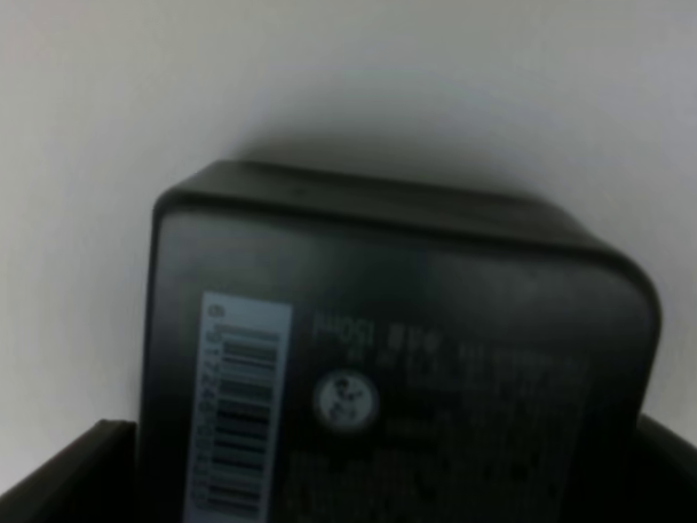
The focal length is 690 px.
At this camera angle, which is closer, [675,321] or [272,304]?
[272,304]

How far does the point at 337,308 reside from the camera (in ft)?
0.27

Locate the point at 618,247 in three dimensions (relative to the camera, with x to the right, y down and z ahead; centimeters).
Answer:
(4.5, -0.2, 11.6)

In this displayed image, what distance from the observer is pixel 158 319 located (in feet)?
0.28

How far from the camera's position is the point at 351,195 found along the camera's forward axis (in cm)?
9.5

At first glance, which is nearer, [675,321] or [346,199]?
[346,199]

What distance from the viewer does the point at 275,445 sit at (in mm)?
87

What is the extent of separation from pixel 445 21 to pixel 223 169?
40mm

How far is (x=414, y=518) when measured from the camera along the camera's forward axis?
0.292 feet

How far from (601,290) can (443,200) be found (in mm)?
28

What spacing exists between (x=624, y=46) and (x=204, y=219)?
7.0 centimetres

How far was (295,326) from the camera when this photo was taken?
3.25 inches

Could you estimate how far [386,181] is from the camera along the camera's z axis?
11.2 centimetres

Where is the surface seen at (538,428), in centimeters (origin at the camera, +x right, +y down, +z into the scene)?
(2.3, 2.1, 8.6)

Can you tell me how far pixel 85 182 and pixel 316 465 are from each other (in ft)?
0.19

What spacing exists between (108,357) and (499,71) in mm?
81

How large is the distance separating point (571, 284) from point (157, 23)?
0.07m

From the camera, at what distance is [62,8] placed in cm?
10.4

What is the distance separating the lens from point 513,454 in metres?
0.09

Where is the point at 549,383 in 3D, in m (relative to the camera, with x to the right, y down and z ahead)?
(0.024, 0.015, 0.084)

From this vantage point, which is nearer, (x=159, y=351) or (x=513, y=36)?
(x=159, y=351)
